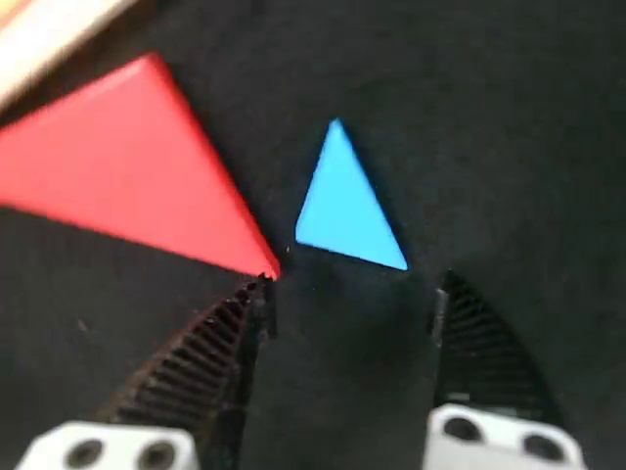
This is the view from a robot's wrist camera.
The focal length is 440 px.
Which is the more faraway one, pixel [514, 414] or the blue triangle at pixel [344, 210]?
the blue triangle at pixel [344, 210]
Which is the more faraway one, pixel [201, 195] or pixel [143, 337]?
pixel [143, 337]
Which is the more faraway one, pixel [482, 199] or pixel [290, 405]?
pixel [290, 405]
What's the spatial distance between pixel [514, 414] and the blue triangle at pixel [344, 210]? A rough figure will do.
68mm
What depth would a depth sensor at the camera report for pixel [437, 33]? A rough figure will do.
115mm
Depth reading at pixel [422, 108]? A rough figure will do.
123mm
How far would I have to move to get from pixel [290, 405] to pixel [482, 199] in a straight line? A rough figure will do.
105mm
